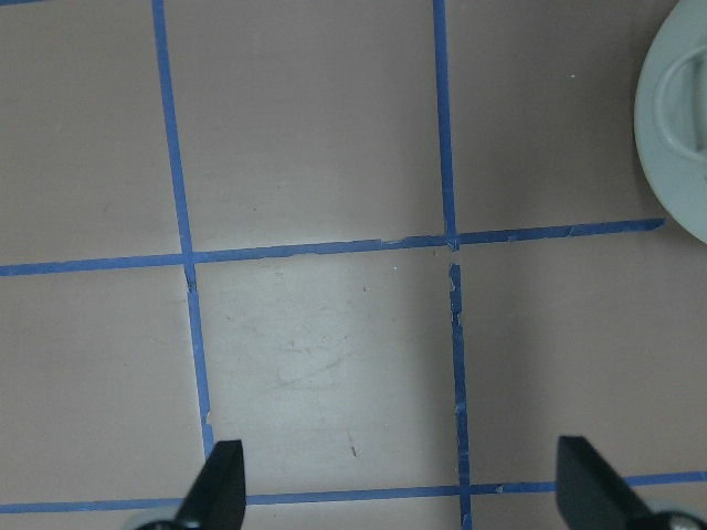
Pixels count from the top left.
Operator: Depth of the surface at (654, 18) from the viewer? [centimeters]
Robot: 42.5cm.
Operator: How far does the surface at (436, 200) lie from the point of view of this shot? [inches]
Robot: 17.8in.
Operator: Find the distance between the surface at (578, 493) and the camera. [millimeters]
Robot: 131mm.
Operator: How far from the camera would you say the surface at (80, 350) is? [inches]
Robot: 19.1in.
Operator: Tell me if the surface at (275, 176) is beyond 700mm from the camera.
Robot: No.
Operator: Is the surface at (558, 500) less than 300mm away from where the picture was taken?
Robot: Yes.
